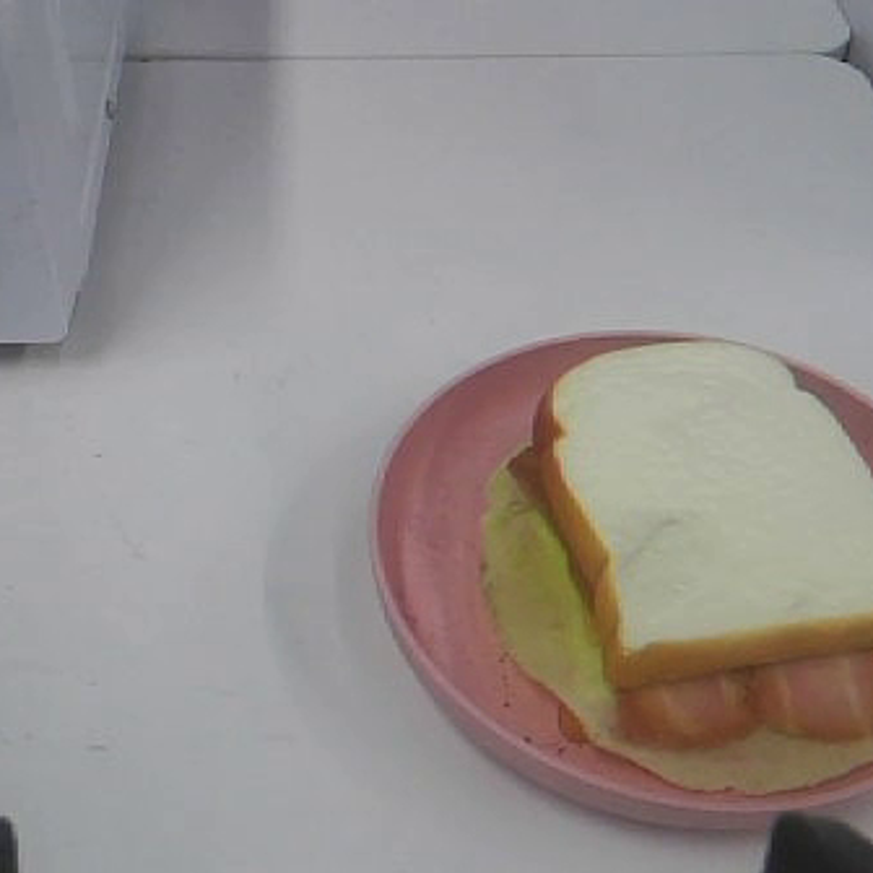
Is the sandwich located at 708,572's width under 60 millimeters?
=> No
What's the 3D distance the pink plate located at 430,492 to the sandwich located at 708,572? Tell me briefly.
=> Just about 112 millimeters.
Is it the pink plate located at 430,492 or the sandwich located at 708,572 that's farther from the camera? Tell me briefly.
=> The pink plate, I'd say.
